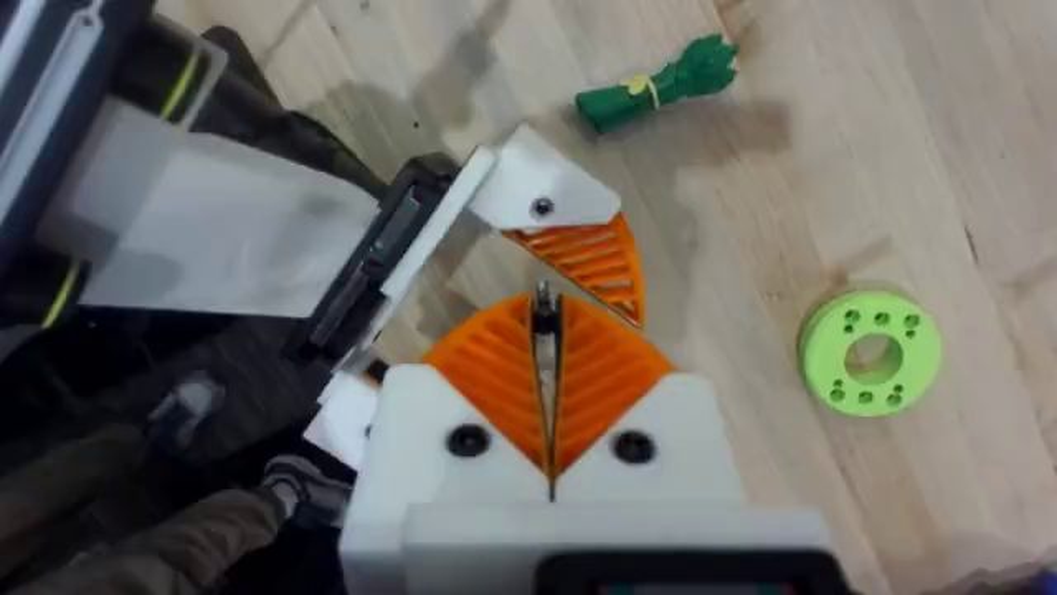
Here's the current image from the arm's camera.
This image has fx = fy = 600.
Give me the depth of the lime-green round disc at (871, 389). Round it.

The depth is 42 centimeters.

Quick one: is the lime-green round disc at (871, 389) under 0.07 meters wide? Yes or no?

No

